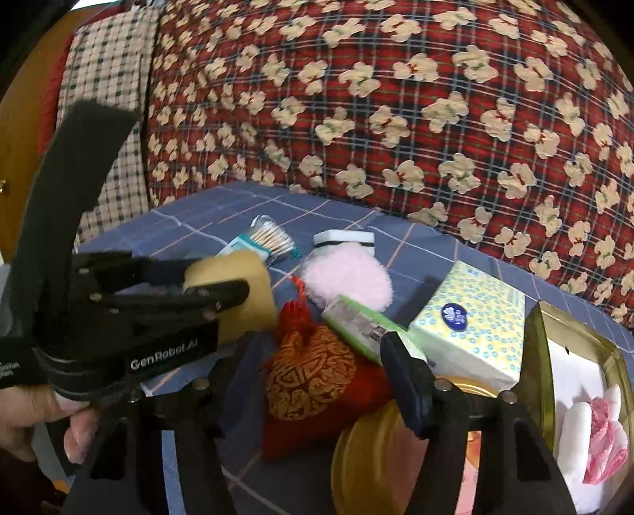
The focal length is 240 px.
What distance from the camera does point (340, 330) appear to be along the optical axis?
0.151 metres

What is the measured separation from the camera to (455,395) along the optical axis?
0.217ft

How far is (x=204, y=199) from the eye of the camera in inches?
17.69

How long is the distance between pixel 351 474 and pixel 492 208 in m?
0.436

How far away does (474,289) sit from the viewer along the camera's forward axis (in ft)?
0.595

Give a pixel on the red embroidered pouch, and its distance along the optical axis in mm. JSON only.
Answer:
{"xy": [313, 376], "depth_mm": 116}

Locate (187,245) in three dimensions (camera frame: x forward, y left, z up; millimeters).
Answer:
(296, 181, 38)

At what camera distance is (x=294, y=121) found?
0.414 meters

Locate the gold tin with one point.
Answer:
[543,329]

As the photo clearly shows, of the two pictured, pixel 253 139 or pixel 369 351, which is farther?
pixel 253 139

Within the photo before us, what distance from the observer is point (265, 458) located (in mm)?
110

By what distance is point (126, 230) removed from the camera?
1.029 ft

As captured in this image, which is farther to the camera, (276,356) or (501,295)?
(501,295)

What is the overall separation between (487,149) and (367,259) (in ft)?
1.005

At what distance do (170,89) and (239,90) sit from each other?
0.372m

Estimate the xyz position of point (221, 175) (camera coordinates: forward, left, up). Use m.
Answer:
(0.621, 0.285, 0.281)

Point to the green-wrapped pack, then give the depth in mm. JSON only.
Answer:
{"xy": [365, 329], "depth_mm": 138}

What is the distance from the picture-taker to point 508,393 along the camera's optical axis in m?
0.060

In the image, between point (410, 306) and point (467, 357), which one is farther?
point (410, 306)

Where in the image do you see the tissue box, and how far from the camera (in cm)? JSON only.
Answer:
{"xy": [472, 329], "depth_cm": 14.4}

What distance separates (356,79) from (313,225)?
10.85 inches
